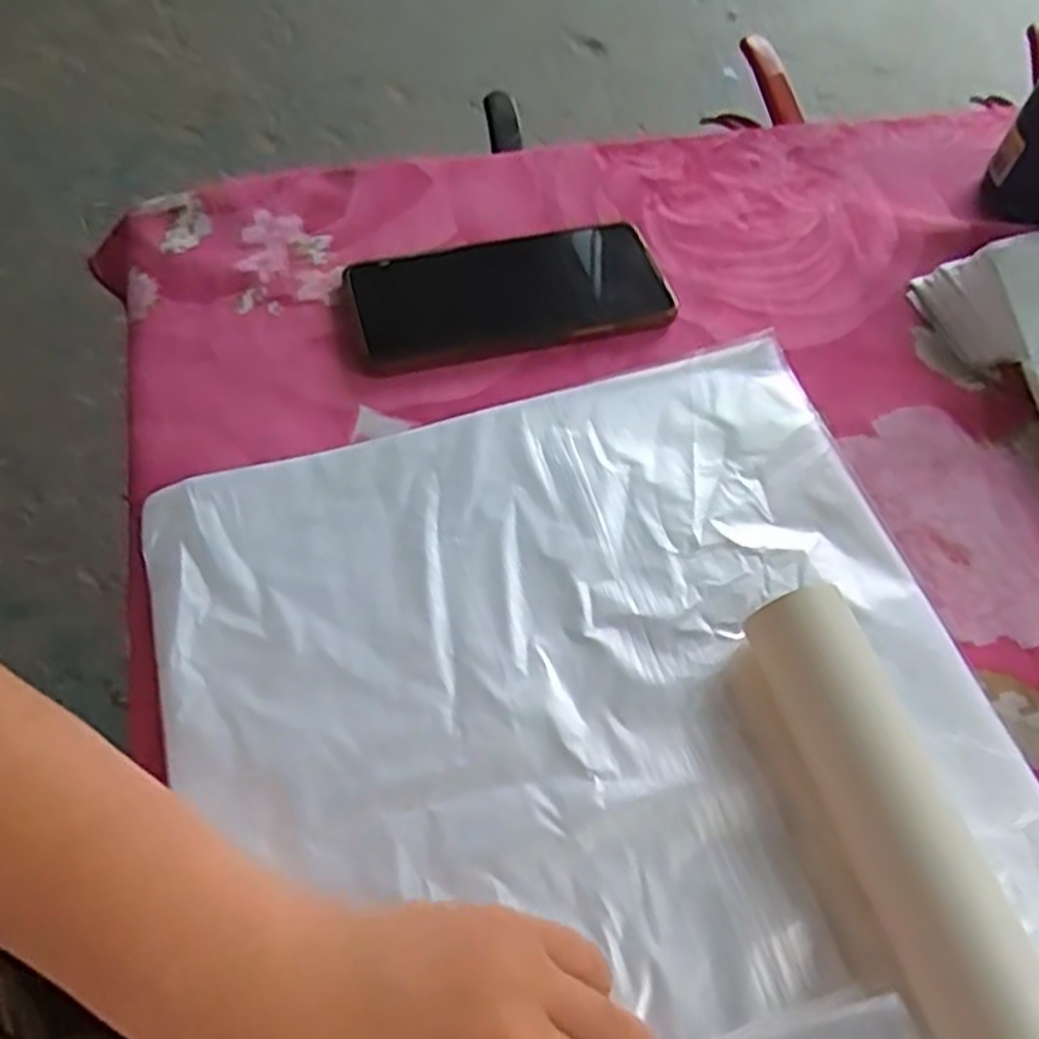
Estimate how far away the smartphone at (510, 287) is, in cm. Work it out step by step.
Edges: (352, 323), (661, 272)
Actual span across the line of sight: about 16.4 cm
Span in pixels = sqrt((661 - 352)^2 + (323 - 272)^2) = 313 px
Focal length: about 860 px
Depth = focal length * actual span / span in pixels = 860 * 16.4 / 313 = 45.1 cm
